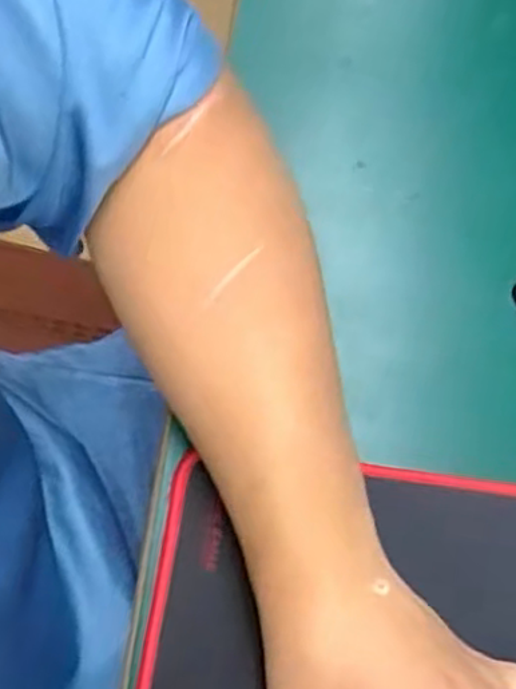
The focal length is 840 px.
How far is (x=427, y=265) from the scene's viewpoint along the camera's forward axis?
43.6 cm

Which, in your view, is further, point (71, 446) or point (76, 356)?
point (76, 356)

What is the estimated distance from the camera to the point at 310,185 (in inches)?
17.74

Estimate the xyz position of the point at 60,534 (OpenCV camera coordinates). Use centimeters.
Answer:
(-10.7, 10.4, 47.6)

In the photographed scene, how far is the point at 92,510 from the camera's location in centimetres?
49.6

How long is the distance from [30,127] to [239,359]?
11.7cm

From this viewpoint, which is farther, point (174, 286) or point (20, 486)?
point (20, 486)

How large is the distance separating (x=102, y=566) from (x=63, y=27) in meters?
0.293

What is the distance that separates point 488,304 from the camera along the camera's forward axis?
429 mm

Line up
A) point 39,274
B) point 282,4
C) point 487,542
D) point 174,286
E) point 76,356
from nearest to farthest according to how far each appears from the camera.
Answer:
point 174,286
point 487,542
point 282,4
point 76,356
point 39,274

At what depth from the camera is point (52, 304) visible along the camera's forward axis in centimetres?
92.4

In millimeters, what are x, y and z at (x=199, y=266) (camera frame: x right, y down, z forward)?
(-23, -31, 346)

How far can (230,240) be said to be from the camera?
1.141 feet

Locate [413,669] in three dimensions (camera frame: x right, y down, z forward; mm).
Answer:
(58, 122, 309)

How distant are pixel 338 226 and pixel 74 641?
256mm

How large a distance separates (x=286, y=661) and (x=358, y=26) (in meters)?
0.348

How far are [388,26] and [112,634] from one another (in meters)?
0.375

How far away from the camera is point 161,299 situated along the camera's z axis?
1.153 feet

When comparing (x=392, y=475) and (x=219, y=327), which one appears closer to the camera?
(x=219, y=327)

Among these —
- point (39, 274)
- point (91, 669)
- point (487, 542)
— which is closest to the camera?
point (487, 542)

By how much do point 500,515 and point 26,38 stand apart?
0.921ft

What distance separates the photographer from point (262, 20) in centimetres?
48.6

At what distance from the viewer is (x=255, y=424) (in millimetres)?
351
